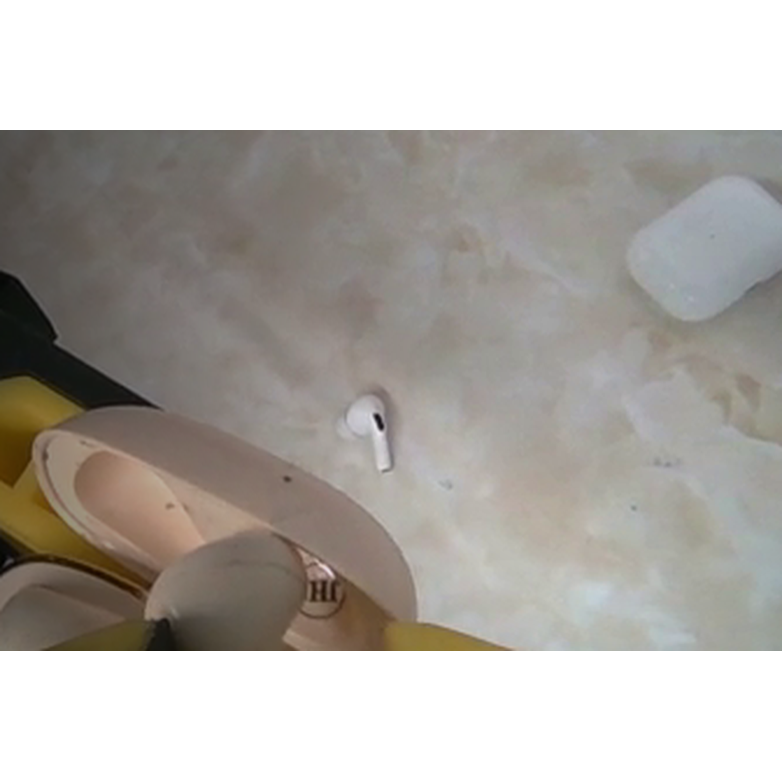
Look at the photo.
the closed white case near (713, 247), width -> 60 mm
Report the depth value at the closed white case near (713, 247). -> 352 mm
